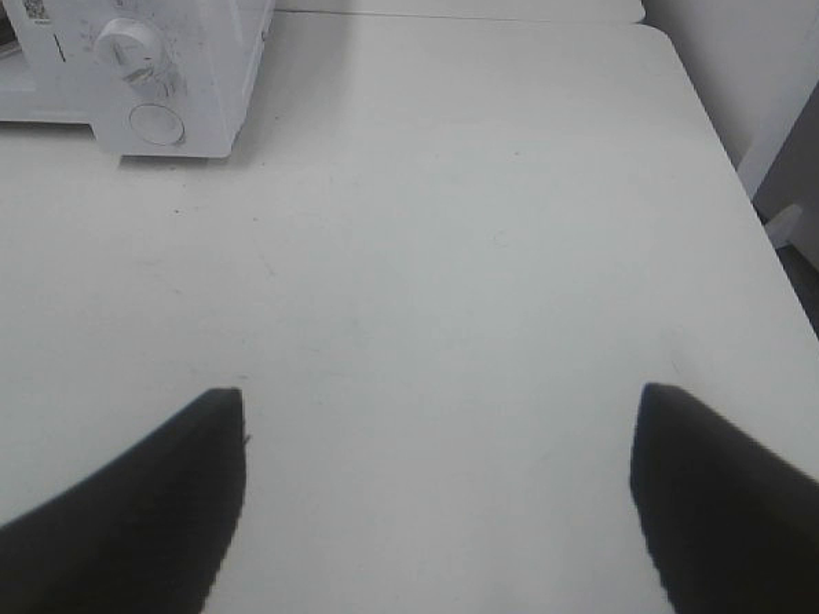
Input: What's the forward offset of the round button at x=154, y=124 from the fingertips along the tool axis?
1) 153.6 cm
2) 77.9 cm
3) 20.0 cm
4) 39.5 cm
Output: 4
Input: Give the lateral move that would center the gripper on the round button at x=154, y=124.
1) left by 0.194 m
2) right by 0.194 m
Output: 1
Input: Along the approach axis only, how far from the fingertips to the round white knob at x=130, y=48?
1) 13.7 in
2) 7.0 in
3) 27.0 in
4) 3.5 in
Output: 1
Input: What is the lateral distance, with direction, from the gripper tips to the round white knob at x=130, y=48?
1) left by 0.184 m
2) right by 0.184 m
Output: 1
